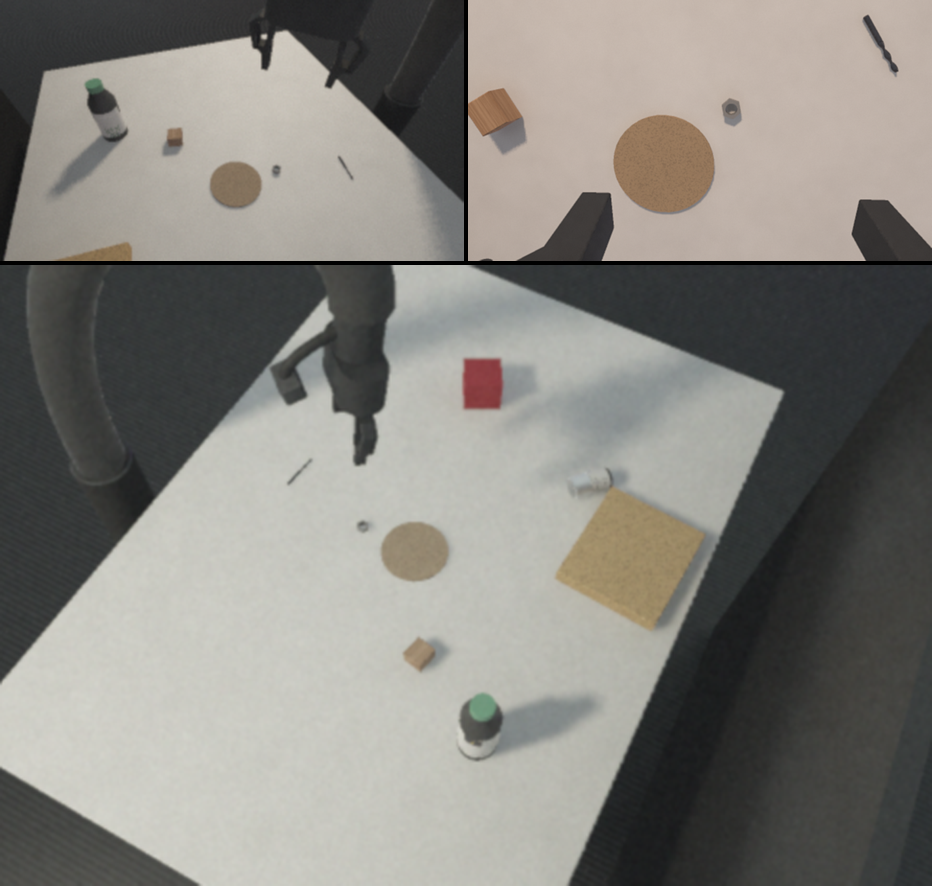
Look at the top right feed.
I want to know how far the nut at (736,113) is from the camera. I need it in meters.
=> 0.329
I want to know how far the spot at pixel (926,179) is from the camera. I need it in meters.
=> 0.338
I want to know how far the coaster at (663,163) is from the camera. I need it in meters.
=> 0.349
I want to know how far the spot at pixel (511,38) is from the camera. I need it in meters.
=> 0.335
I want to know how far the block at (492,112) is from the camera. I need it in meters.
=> 0.327
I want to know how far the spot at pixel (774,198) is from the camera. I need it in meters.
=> 0.354
